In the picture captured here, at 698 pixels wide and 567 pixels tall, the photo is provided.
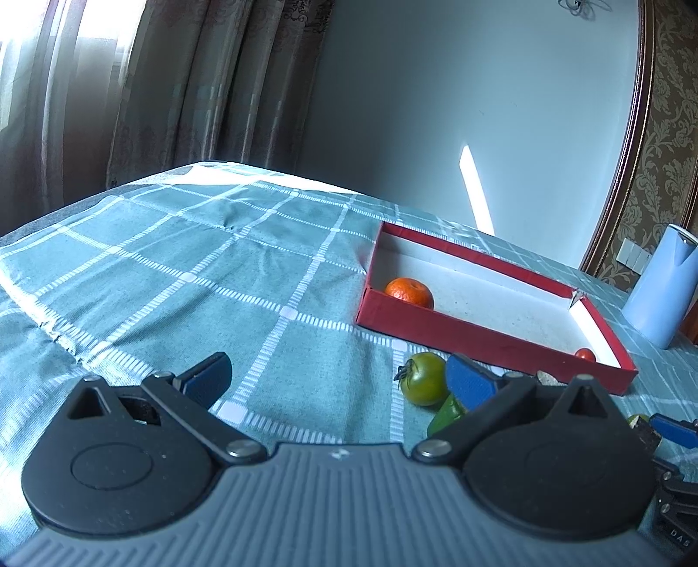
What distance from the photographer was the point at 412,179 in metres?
1.186

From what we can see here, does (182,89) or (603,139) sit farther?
(603,139)

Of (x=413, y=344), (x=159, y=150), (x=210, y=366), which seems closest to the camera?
(x=210, y=366)

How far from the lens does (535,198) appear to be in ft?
3.294

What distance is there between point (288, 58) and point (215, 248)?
3.431 ft

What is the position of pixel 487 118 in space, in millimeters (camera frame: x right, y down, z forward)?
(533, -571, 989)

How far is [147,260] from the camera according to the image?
253mm

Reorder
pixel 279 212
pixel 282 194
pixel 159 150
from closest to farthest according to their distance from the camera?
pixel 279 212, pixel 282 194, pixel 159 150

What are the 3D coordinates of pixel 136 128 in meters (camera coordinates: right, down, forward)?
(-0.538, -0.393, 0.675)

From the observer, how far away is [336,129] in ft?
4.013

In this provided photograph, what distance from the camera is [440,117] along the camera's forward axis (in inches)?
41.74

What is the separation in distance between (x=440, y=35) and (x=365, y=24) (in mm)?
305

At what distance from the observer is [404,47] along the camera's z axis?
100.7 cm

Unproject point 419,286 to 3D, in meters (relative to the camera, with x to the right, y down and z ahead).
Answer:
(0.066, 0.009, 0.264)

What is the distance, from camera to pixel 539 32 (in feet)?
2.540

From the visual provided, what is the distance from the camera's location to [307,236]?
385mm

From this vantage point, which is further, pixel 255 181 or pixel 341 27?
pixel 341 27

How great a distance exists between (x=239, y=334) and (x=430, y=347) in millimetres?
148

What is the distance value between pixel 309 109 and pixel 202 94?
605 millimetres

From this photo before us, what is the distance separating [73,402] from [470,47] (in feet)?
4.419

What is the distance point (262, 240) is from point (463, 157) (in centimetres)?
98.7

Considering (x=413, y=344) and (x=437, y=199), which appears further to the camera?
(x=437, y=199)

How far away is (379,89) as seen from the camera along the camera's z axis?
110.5 centimetres
